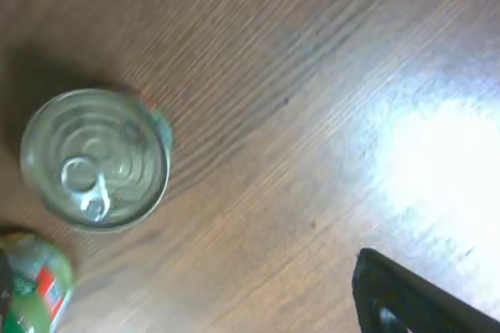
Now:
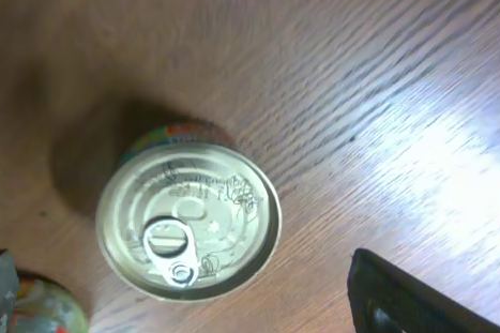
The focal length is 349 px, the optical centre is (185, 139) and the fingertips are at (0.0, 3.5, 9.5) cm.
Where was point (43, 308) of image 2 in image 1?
[30, 252]
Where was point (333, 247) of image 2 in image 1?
[282, 204]
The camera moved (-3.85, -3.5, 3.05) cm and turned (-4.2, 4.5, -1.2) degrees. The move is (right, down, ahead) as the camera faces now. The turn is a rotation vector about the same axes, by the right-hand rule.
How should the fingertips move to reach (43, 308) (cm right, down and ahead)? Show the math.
Same point in image 1: (30, 252)
Lens distortion: small
Without the rotation = (30, 252) rotated by (4.2, -4.5, 1.2) degrees = (-3, 225)
Shift in y = 225 - 308 = -83 px
Pixels from centre = 225 - 139 = 86 px
Depth = (focal length · move down - pixels from centre · move ahead) / shift = (349 · (-3.5) - 86 · 3.05) / (-83) = (-1221.5 - 262.3) / (-83) = -1483.8 / (-83) = 17.9 cm
Right of the camera = (x - centre x) · depth / focal length = (43 - 185) · 17.9 / 349 = -7.3 cm
Down from the camera = (y - centre y) · depth / focal length = (308 - 139) · 17.9 / 349 = 8.7 cm
Offset = (right, down, depth) - fingertips = (-7.3, 8.7, 17.9) - (0.0, 3.5, 9.5) = (-7.3, 5.2, 8.4) cm
Between the fingers? no
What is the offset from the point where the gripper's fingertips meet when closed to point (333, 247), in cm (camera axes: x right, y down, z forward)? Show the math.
Same point in image 1: (282, 204)
Lens distortion: small
Without the rotation = (282, 204) rotated by (4.2, -4.5, 1.2) degrees = (251, 179)
Shift in x = 251 - 333 = -82 px
Pixels from centre = 251 - 185 = 66 px
Depth = (focal length · move right - pixels from centre · move ahead) / shift = (349 · (-3.85) - 66 · 3.05) / (-82) = (-1343.65 - 201.3) / (-82) = -1544.95 / (-82) = 18.8 cm
Right of the camera ≈ 8.1 cm
Down from the camera ≈ 5.9 cm
Offset = (right, down, depth) - fingertips = (8.1, 5.9, 18.8) - (0.0, 3.5, 9.5) = (8.1, 2.4, 9.3) cm
Between the fingers? no
